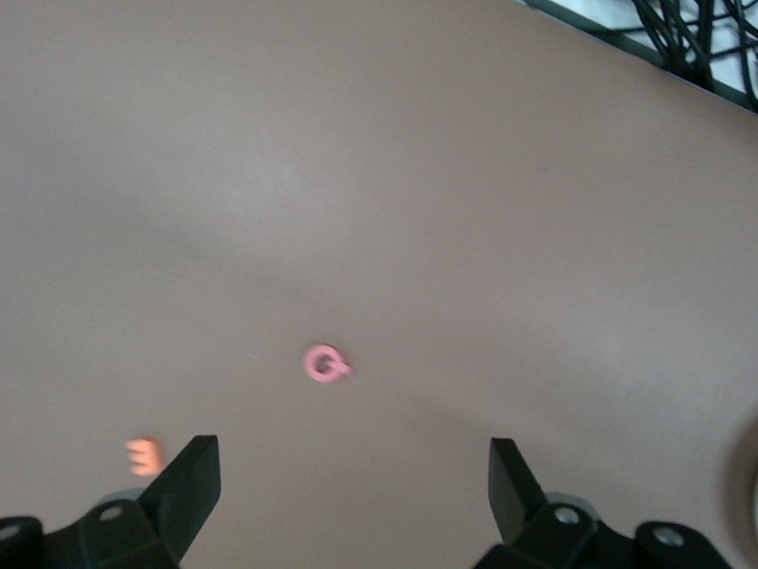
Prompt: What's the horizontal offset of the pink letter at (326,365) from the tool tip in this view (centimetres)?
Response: 4.1 cm to the left.

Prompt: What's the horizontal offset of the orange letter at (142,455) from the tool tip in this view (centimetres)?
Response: 21.4 cm to the left.

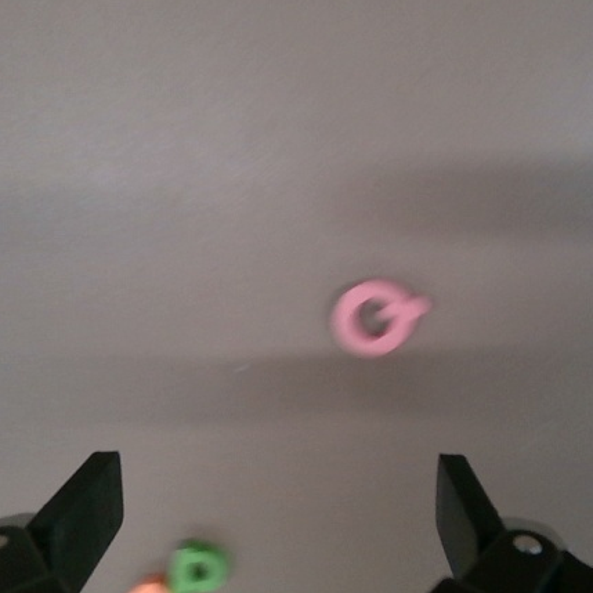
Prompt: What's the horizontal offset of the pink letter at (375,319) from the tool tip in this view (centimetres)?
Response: 3.8 cm to the right.

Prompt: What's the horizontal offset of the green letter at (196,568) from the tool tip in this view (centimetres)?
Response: 5.0 cm to the left.

